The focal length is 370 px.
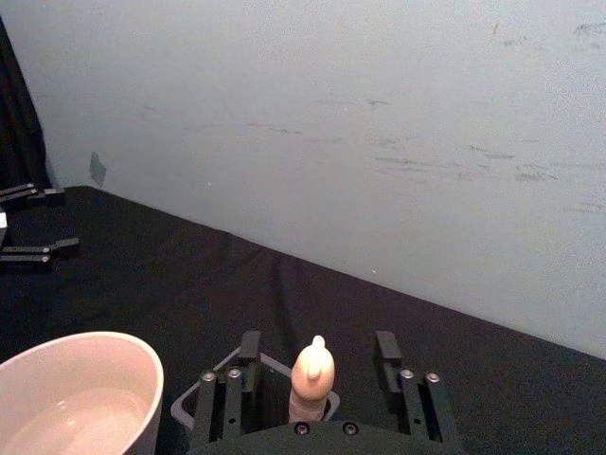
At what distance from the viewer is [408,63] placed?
1.189 feet

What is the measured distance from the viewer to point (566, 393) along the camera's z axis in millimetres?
316

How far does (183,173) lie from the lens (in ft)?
2.045

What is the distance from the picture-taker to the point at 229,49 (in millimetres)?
476

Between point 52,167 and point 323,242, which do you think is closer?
point 323,242

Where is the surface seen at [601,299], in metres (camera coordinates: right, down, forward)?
(0.279, 0.066, 0.343)

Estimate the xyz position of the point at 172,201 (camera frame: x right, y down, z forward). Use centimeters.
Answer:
(-23.0, -4.7, 66.8)

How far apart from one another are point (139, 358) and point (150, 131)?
18.15 inches

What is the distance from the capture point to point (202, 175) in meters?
0.597

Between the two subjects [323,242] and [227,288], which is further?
[323,242]

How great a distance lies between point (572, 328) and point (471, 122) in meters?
0.228

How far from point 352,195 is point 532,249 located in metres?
0.197

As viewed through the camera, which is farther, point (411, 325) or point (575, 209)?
point (411, 325)

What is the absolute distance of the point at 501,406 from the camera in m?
0.308

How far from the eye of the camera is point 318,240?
510 millimetres

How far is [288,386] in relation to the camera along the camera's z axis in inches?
7.12

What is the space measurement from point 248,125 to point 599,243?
409mm
